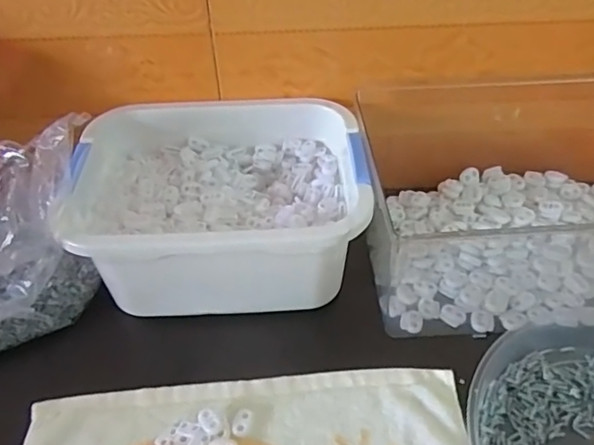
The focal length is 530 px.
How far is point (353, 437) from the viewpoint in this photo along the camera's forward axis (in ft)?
1.310

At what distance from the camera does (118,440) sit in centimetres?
39.7

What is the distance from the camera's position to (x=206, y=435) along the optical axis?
1.291ft

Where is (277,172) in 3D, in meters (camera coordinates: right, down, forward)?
(-0.021, -0.052, 0.549)

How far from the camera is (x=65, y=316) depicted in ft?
1.564

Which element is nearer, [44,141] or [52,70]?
[44,141]

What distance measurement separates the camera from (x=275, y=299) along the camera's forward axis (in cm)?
48.0

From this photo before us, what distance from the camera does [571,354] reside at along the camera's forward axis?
17.60 inches

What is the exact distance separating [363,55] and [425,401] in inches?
12.44

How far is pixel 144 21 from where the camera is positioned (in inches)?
18.65

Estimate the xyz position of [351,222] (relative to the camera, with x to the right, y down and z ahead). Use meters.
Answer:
(0.041, 0.000, 0.396)

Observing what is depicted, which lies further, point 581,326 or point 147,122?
point 147,122

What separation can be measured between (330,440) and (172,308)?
186 mm

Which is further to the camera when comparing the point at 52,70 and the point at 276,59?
the point at 52,70

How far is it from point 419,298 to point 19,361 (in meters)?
0.420

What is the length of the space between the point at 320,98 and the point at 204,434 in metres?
0.328

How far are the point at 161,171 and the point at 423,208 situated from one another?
0.268m

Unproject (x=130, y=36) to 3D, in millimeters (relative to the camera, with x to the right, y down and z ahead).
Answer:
(-152, -171, 484)

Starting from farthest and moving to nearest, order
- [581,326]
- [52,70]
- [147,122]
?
[52,70] > [147,122] > [581,326]

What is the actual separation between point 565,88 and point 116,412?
20.13 inches

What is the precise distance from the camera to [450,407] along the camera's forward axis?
41.5 centimetres

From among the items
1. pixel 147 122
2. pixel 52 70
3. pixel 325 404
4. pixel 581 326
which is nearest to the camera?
pixel 325 404

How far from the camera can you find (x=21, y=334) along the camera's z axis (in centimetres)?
46.0
